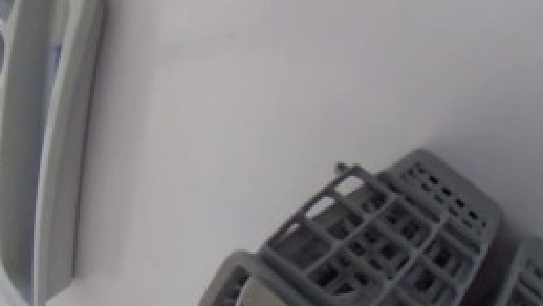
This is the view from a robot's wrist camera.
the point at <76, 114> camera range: 33 centimeters.
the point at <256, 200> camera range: 27 centimeters.
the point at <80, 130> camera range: 35 centimeters.
